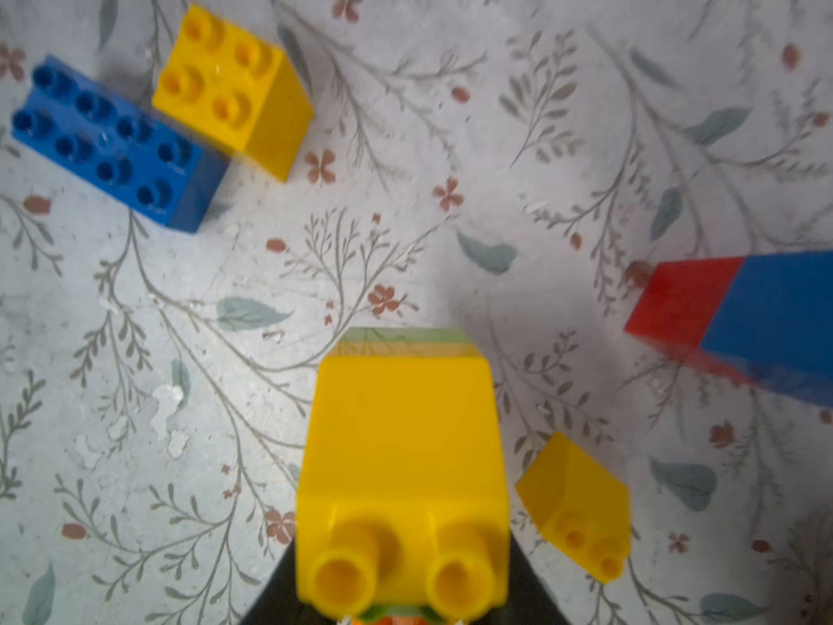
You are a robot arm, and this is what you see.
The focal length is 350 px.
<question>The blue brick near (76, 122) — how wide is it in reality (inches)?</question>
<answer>About 1.2 inches.</answer>
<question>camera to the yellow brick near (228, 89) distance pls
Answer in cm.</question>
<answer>About 10.9 centimetres.</answer>
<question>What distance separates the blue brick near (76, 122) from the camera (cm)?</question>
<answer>About 12.9 centimetres.</answer>
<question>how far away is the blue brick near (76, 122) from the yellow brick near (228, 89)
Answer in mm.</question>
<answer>About 69 millimetres.</answer>
